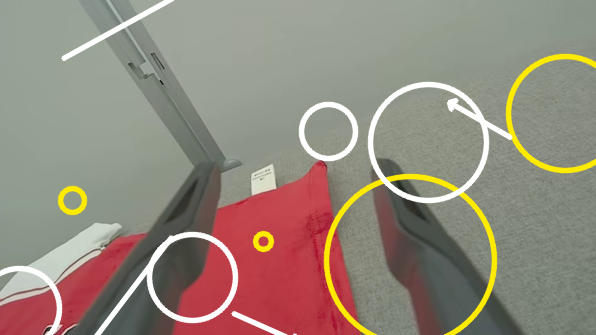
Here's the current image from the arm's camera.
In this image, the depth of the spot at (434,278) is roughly 7.4 cm.
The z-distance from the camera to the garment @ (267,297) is 27.5 cm.
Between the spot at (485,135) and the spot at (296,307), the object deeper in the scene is the spot at (485,135).
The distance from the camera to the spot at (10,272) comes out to 52.0 cm.
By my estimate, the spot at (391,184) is 9.6 cm from the camera.
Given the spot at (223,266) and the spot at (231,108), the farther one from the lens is the spot at (231,108).
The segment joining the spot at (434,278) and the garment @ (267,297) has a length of 21.9 cm.
